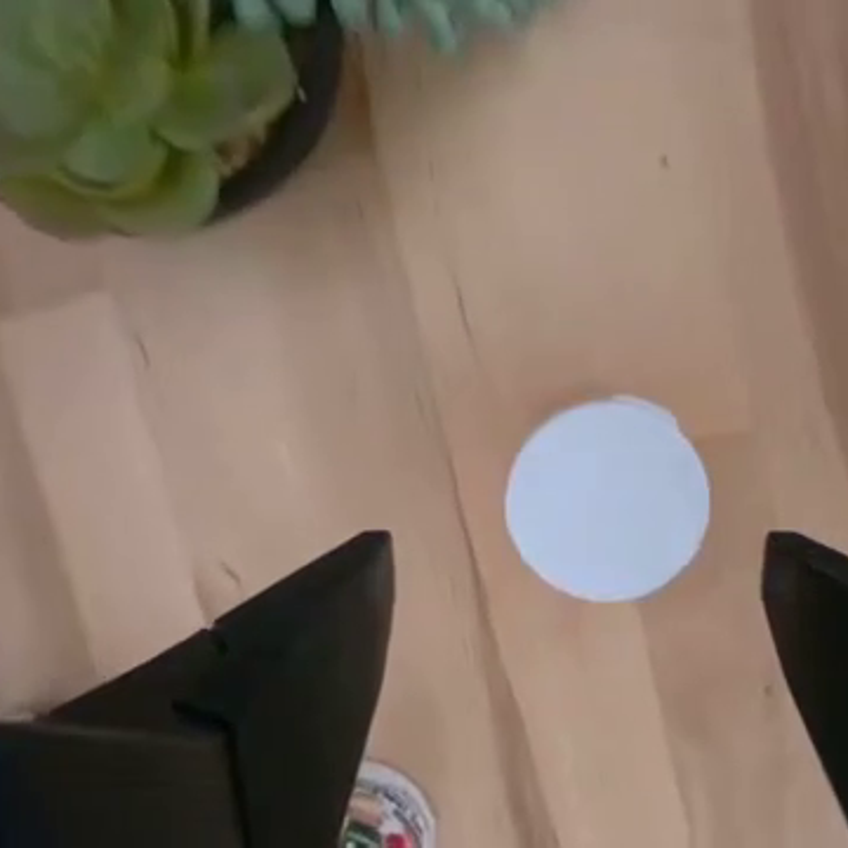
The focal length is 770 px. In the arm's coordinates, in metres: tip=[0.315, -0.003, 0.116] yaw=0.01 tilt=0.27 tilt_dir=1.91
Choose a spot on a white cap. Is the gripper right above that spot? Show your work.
White cap: at (608, 500)
Spot straight below the gripper: (590, 487)
Error right in the picture: about 0.004 m
Error up in the picture: about -0.003 m
Picture right, in the arm's axes = (cos(yaw), sin(yaw)) = (cos(0.01), sin(0.01)) = (1.000, 0.010)
Picture up, in the arm's axes = (-sin(yaw), cos(yaw)) = (-0.010, 1.000)
Move = error right * picture right + error up * picture up = 0.004 * (1.000, 0.010) + (-0.003) * (-0.010, 1.000) = (0.004, -0.003) m
Goal = tip + move = (0.315, -0.003) + (0.004, -0.003) = (0.319, -0.006) m
Length of the move = sqrt(0.004^2 + (-0.003)^2) = 0.005 m
Lined up (within 0.02 m)? 0.005 < 0.02, so yes
